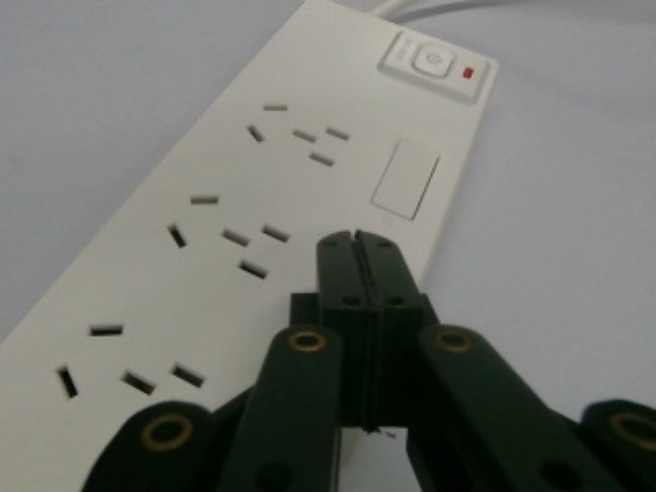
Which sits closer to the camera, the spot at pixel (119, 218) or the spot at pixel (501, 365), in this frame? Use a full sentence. Between the spot at pixel (501, 365) and the spot at pixel (119, 218), the nearer to the camera turns out to be the spot at pixel (501, 365).
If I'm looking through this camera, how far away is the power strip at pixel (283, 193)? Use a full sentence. From the lens, the power strip at pixel (283, 193) is about 5.2 inches away.
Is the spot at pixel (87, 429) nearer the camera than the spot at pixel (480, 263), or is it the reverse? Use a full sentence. Of the spot at pixel (480, 263) and the spot at pixel (87, 429), the one nearer the lens is the spot at pixel (87, 429).
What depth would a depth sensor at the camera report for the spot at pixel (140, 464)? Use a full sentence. Measured from the camera, the spot at pixel (140, 464) is 2.0 inches away.
